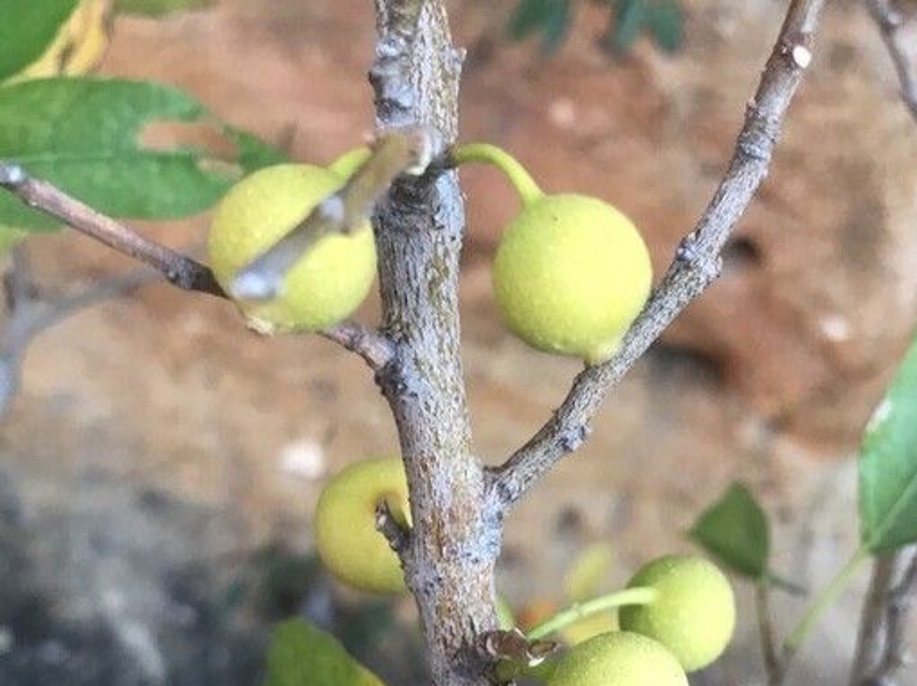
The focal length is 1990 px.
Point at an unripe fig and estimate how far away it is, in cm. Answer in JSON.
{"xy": [564, 265], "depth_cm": 15.2}
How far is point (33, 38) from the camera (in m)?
0.203
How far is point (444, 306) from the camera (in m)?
0.156
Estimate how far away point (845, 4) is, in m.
0.305
